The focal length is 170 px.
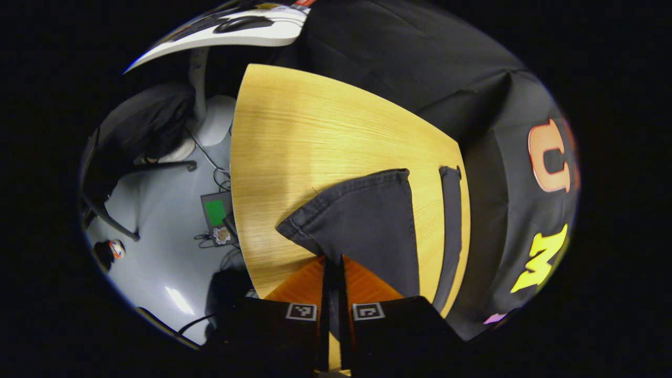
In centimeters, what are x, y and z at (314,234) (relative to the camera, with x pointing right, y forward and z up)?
(-1.7, 13.7, -4.1)

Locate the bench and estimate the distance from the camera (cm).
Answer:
(294, 142), 14.2 cm

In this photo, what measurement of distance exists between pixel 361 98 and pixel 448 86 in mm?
557

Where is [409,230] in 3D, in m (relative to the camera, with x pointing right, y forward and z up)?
(0.103, 0.211, -0.060)

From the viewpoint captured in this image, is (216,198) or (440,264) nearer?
(440,264)

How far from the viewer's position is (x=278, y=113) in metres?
0.135

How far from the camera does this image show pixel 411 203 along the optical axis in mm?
225

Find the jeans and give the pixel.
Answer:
(367, 220)

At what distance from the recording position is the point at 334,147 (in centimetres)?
16.7

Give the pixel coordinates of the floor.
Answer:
(157, 263)

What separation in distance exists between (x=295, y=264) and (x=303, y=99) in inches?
7.19

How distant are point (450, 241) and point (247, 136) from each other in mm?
462

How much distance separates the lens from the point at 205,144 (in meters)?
0.604

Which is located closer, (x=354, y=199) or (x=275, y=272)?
(x=275, y=272)

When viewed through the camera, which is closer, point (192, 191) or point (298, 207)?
point (298, 207)

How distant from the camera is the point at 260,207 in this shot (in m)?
0.119

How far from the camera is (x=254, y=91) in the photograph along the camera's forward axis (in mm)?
120

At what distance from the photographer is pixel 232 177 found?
4.26 inches

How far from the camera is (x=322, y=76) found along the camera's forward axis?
17.1cm

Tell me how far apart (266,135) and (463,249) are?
2.242ft
